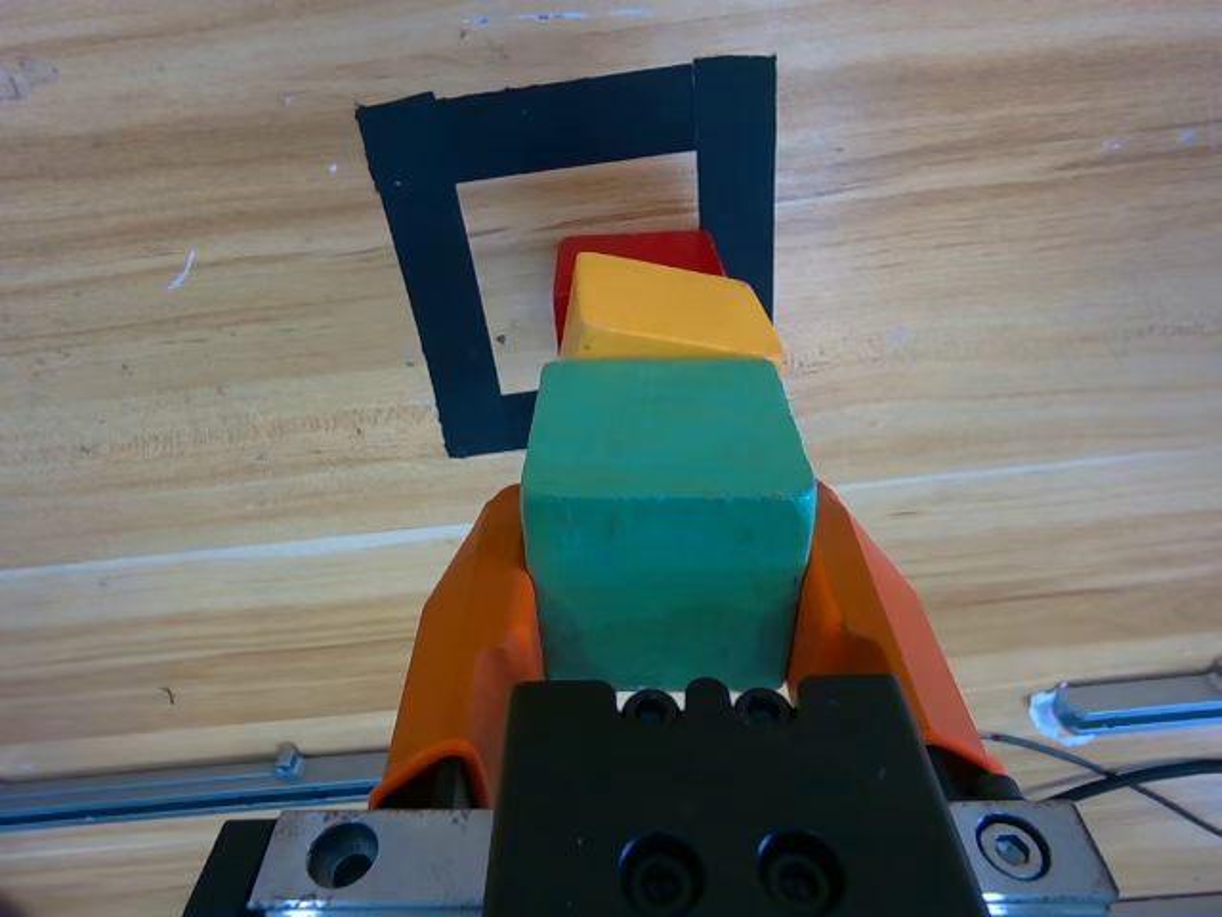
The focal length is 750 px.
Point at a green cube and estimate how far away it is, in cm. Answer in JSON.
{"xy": [669, 478], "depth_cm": 10.4}
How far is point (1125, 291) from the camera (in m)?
0.212
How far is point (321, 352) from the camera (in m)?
0.217
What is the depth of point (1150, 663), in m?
0.302
